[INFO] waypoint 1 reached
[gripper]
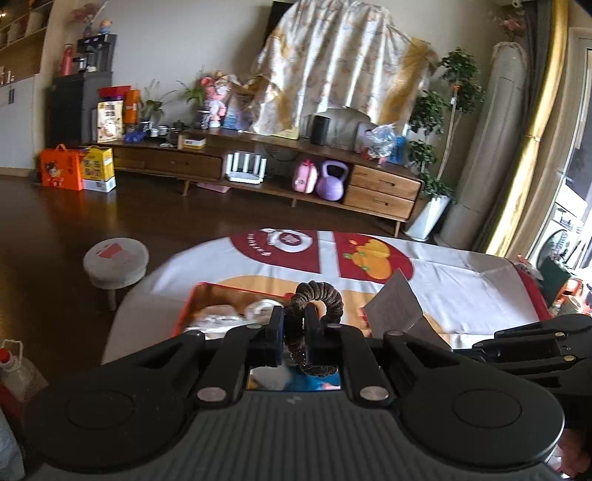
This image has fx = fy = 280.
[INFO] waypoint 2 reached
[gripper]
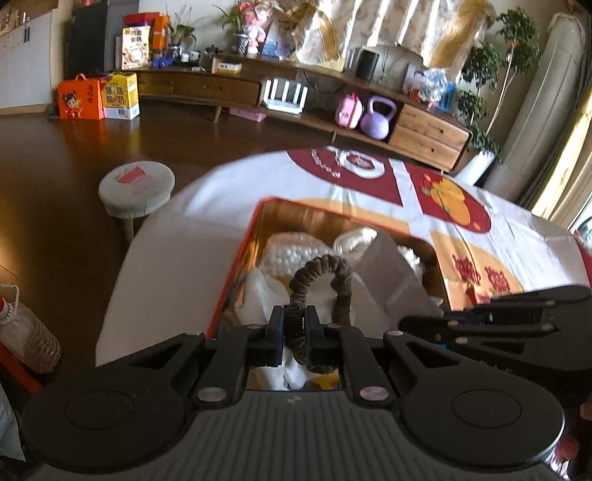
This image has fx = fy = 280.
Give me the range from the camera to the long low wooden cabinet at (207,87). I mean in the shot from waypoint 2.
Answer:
1.46 meters
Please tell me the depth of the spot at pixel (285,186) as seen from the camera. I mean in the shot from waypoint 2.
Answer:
0.39 meters
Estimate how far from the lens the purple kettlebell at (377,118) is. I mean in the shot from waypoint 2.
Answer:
1.51 meters
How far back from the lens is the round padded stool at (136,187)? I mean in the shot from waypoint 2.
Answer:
0.78 meters
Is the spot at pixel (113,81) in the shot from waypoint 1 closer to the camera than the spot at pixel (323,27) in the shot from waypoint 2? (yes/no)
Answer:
No
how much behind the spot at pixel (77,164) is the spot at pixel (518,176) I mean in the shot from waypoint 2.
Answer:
0.32 meters
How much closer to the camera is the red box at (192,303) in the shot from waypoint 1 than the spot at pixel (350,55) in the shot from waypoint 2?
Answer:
1.10 meters
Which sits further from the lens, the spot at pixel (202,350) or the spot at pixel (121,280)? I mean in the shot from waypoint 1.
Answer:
The spot at pixel (121,280)
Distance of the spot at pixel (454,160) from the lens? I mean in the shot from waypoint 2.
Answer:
1.56 meters
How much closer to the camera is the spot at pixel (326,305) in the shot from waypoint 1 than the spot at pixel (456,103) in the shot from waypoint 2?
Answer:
1.35 meters
